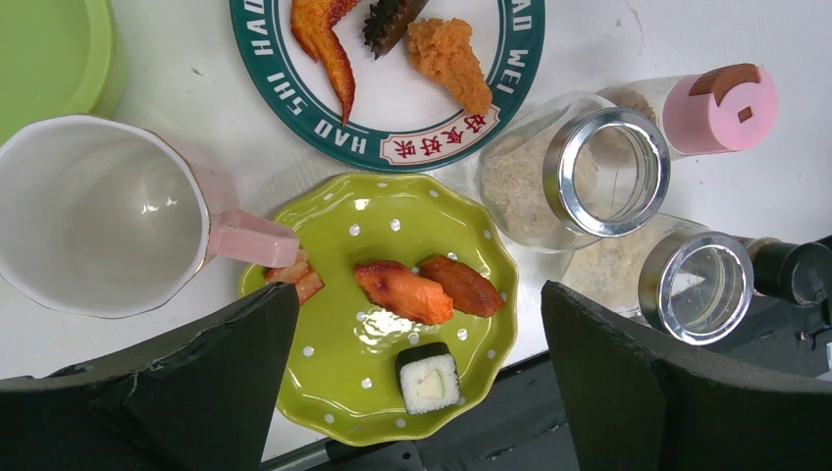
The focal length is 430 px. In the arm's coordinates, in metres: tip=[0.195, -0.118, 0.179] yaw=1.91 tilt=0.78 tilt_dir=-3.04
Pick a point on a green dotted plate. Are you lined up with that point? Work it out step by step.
Green dotted plate: pixel (374, 216)
Spot straight below the gripper: (371, 239)
Error right in the picture ≈ 0.002 m
Error up in the picture ≈ 0.016 m
Picture right, in the arm's axes = (cos(yaw), sin(yaw)) = (cos(1.91), sin(1.91)) = (-0.333, 0.943)
Picture up, in the arm's axes = (-sin(yaw), cos(yaw)) = (-0.943, -0.333)
Move = error right · picture right + error up · picture up = 0.002 · (-0.333, 0.943) + 0.016 · (-0.943, -0.333) = (-0.016, -0.003) m
New position = tip + move = (0.195, -0.118) + (-0.016, -0.003) = (0.179, -0.121) m
Distance to move = √((-0.016)² + (-0.003)²) = 0.016 m
Lined up (within 0.02 m)? 0.016 < 0.02, so yes
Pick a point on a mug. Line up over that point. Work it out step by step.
Mug: pixel (123, 215)
Spot straight below the gripper: (371, 239)
Error right in the picture ≈ -0.147 m
Error up in the picture ≈ 0.020 m
Picture right, in the arm's axes = (cos(yaw), sin(yaw)) = (cos(1.91), sin(1.91)) = (-0.333, 0.943)
Picture up, in the arm's axes = (-sin(yaw), cos(yaw)) = (-0.943, -0.333)
Move = error right · picture right + error up · picture up = -0.147 · (-0.333, 0.943) + 0.020 · (-0.943, -0.333) = (0.030, -0.145) m
New position = tip + move = (0.195, -0.118) + (0.030, -0.145) = (0.225, -0.263) m
Distance to move = √(0.030² + (-0.145)²) = 0.148 m
Lined up already (within 0.02 m)? 0.148 ≥ 0.02, so no
